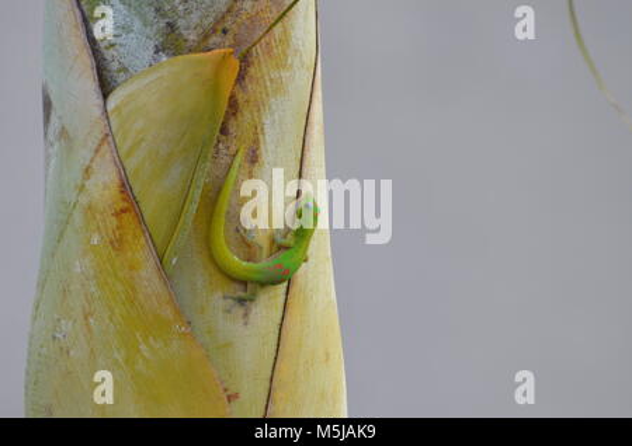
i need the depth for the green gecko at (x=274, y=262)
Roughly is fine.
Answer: 55 centimeters
